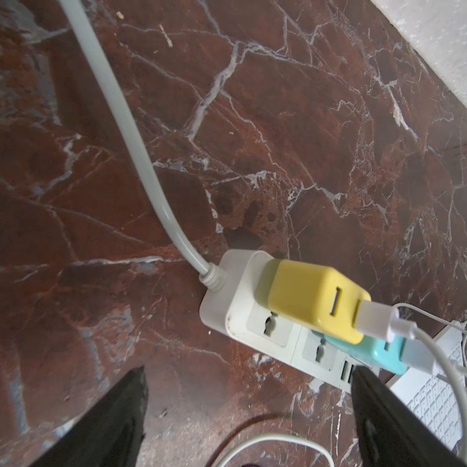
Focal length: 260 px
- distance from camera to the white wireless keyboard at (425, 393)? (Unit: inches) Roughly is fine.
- roughly 13 inches
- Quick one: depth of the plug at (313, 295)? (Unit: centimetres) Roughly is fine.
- roughly 12 centimetres
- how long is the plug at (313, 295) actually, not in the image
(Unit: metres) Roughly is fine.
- roughly 0.04 metres
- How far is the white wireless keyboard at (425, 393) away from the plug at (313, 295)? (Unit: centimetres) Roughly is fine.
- roughly 32 centimetres
